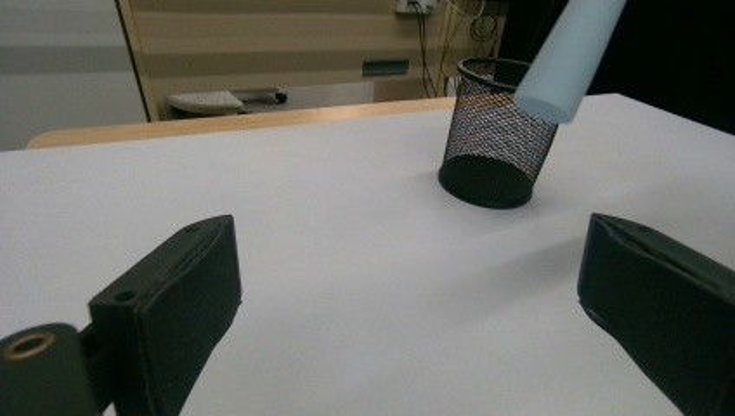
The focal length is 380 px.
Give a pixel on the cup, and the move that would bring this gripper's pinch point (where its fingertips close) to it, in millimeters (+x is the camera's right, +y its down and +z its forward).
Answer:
(496, 130), offset (83, -62, 158)

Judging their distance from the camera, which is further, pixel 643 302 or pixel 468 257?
pixel 468 257

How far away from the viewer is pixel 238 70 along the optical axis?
1.33 m

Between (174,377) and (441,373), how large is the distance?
139 millimetres

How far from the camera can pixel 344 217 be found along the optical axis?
0.28m

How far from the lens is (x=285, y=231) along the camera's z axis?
0.26 metres

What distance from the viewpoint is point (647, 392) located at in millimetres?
177

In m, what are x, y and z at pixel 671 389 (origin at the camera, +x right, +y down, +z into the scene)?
(0.057, 0.034, 0.069)

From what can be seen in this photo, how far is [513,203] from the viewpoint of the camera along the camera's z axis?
0.30 m

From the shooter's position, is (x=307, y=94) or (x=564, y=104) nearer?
(x=564, y=104)

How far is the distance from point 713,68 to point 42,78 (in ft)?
5.61

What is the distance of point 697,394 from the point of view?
65 mm

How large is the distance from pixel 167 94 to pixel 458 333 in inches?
53.96

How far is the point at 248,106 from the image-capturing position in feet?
6.45

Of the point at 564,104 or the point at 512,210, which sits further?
the point at 512,210

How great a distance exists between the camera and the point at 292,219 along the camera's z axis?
26.7cm

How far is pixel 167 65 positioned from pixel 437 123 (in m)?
1.13

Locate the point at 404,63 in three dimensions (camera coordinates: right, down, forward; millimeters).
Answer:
(158, -593, 1544)

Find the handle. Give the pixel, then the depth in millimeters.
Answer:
(569,59), 170 millimeters
